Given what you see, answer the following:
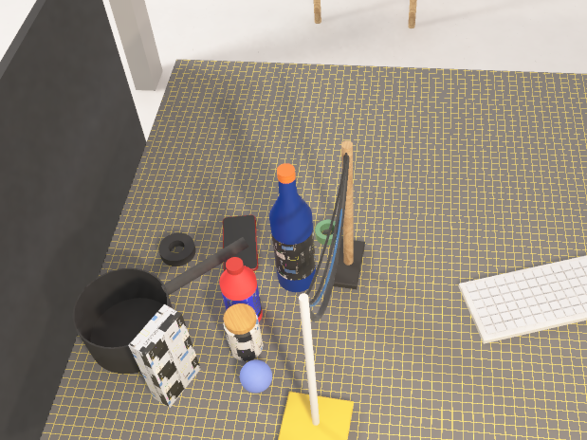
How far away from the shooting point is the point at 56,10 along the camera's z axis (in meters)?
1.57

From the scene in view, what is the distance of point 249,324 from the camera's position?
1.24 metres

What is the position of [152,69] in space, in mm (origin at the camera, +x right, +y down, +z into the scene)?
(-523, -556, 2731)

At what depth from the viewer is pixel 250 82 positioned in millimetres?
1819

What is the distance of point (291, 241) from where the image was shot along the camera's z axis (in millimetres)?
1285

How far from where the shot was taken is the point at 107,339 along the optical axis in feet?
4.47

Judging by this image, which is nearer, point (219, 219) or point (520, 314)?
point (520, 314)

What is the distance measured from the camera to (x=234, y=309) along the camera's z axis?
4.145 feet

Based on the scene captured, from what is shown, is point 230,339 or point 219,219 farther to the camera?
point 219,219

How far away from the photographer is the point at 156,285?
4.458ft

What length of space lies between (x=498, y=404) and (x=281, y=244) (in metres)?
0.47

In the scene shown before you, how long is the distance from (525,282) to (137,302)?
0.74 meters

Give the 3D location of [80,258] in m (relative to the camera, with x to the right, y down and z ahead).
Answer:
(-0.507, 0.092, 1.747)

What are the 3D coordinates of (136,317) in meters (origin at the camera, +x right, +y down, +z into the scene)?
(-0.299, 0.185, 1.391)

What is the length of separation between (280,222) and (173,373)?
12.31 inches

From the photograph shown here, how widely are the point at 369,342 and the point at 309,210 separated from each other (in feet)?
0.88

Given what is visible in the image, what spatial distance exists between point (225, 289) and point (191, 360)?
5.36 inches

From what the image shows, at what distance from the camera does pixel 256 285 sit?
4.272ft

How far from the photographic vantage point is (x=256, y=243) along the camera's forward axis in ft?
4.86

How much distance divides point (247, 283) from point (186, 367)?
179 millimetres
